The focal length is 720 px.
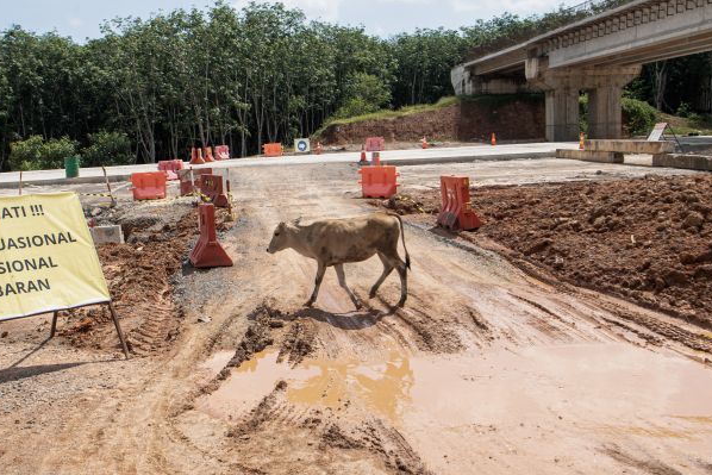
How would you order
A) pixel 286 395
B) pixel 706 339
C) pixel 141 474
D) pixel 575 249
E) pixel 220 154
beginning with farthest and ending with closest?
1. pixel 220 154
2. pixel 575 249
3. pixel 706 339
4. pixel 286 395
5. pixel 141 474

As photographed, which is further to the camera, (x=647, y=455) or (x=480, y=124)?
(x=480, y=124)

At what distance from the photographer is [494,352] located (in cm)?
845

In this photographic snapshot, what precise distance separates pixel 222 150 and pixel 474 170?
25685 millimetres

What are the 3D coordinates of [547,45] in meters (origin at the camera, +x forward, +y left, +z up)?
(56.47, -14.81, 14.88)

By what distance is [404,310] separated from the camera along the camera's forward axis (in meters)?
10.1

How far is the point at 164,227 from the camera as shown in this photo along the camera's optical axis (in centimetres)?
1775

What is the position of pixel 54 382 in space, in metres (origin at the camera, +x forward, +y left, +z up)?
(7.59, 3.24, -1.56)

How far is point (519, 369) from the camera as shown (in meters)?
7.88

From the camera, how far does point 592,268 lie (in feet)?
38.6

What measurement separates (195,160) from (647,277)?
36.0m

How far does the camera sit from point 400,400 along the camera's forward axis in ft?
23.2

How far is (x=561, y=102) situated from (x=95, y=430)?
2156 inches

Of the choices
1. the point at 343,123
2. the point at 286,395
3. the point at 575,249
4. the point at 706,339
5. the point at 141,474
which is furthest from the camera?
the point at 343,123

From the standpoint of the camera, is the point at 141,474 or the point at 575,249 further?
the point at 575,249

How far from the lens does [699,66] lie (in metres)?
69.9

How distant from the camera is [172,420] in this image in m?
6.60

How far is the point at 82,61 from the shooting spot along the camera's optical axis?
199 ft

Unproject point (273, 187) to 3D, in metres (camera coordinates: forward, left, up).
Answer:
(27.15, 3.15, 1.90)

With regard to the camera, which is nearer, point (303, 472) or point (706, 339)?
point (303, 472)

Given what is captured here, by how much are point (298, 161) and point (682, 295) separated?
112 feet

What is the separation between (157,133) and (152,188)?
148 feet

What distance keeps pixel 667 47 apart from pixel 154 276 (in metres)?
40.7
